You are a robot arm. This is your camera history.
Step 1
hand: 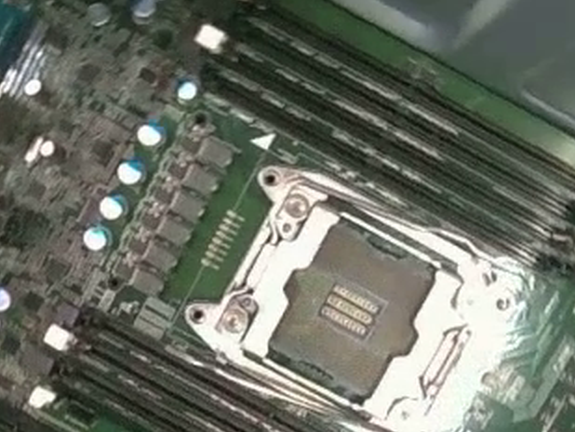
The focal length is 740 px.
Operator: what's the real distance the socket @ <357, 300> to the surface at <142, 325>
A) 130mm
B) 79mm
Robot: B
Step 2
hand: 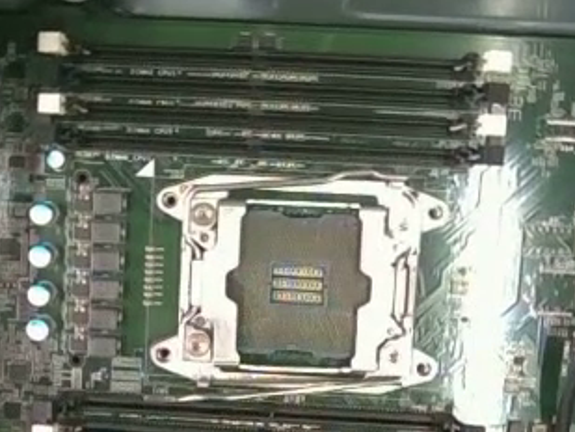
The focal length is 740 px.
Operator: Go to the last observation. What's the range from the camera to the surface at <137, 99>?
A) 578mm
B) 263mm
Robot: B
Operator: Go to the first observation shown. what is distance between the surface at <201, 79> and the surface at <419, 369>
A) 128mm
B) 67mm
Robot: A
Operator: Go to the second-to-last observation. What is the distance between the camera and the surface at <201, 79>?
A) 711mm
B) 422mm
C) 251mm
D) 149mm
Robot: C
